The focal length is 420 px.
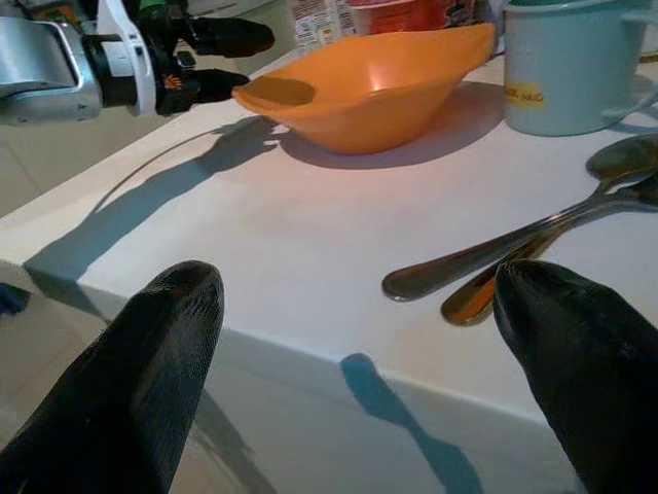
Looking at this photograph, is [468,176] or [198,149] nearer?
[468,176]

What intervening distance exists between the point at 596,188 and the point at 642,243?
0.04 metres

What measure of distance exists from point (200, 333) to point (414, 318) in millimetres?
109

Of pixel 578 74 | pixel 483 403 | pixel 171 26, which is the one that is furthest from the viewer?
pixel 171 26

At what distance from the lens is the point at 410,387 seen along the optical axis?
0.15m

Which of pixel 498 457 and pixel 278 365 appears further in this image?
pixel 278 365

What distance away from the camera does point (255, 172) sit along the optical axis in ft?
1.11

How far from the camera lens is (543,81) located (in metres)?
0.26

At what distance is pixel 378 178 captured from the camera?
281 mm

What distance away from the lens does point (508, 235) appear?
0.19 metres

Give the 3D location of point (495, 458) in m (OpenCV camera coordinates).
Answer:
(0.061, 0.079, 0.151)

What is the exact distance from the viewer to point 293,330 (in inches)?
7.37

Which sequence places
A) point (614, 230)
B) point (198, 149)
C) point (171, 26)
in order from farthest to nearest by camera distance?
point (198, 149) > point (171, 26) > point (614, 230)

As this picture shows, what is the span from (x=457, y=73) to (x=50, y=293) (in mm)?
319

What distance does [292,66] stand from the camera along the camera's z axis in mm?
384

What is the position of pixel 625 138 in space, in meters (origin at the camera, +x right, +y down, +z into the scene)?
(0.175, -0.061, 0.243)

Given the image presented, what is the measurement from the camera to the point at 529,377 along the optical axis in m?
0.09

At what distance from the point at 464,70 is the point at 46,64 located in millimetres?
255

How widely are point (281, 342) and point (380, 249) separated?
7.1cm

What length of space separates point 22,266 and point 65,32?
0.17 metres

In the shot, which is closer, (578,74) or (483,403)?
(483,403)

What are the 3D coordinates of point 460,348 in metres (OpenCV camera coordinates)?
(0.050, 0.040, 0.158)

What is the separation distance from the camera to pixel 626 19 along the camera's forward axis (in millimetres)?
225
